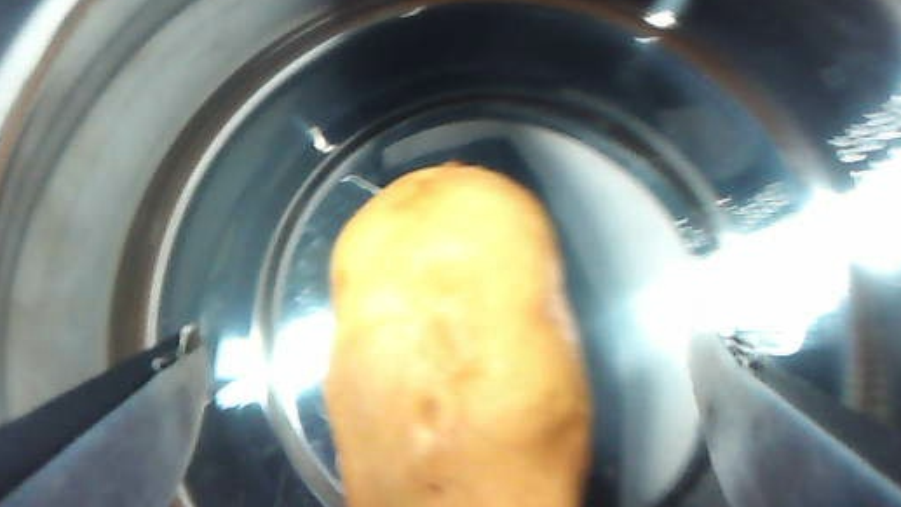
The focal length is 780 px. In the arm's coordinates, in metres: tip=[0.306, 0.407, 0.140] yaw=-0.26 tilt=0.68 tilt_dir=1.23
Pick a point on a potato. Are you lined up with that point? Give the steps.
Potato: pixel (457, 452)
Going straight down, the gripper lands at: (454, 349)
Offset right in the image: about -0.002 m
Offset up in the image: about -0.017 m
Image right, in the arm's axes = (cos(yaw), sin(yaw)) = (cos(-0.26), sin(-0.26)) = (0.966, -0.257)
Image up, in the arm's axes = (-sin(yaw), cos(yaw)) = (0.257, 0.966)
Move = offset right * image right + offset up * image up = -0.002 * (0.966, -0.257) + (-0.017) * (0.257, 0.966) = (-0.006, -0.016) m
Goal = tip + move = (0.306, 0.407) + (-0.006, -0.016) = (0.300, 0.391) m
Distance to move = sqrt((-0.006)^2 + (-0.016)^2) = 0.017 m
Lined up (within 0.02 m)? 0.017 < 0.02, so yes
